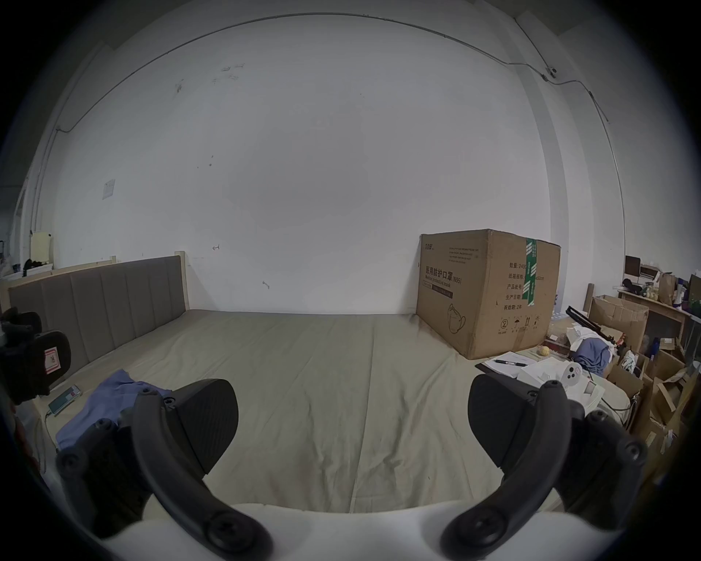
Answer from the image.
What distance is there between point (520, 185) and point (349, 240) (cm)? 143.5 cm
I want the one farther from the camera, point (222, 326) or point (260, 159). point (260, 159)
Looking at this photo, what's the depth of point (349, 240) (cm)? 116.0 cm
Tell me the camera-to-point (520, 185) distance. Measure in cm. 115.6 cm
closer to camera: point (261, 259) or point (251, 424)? point (251, 424)
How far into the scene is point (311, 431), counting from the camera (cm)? 37.0 cm
